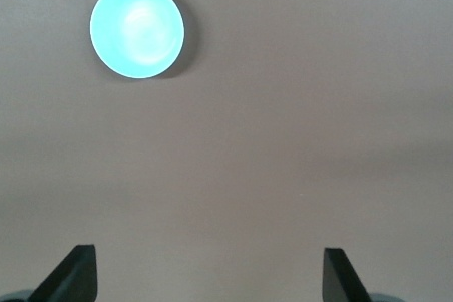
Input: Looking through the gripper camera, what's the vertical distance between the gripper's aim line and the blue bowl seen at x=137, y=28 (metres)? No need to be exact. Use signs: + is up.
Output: +0.13
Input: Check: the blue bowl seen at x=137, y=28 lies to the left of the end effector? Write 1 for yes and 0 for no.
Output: 1
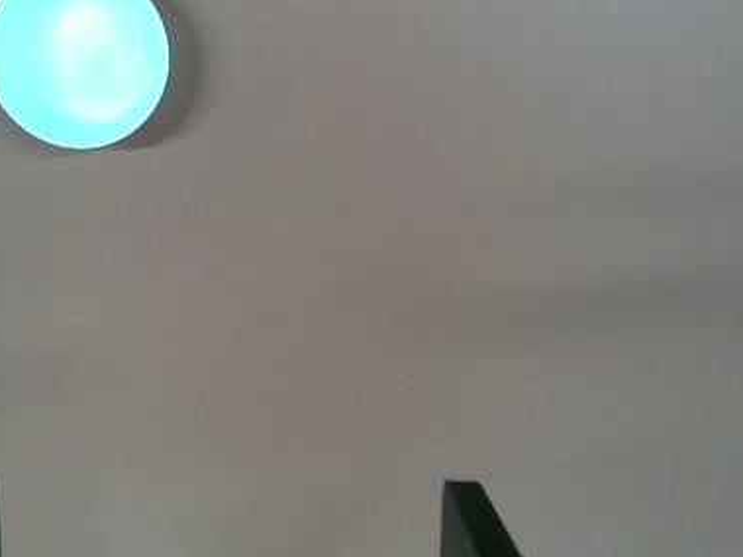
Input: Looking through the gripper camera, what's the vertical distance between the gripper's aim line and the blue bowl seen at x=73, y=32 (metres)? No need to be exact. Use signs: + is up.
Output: +0.15
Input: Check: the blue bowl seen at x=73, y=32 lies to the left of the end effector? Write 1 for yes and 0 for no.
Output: 1
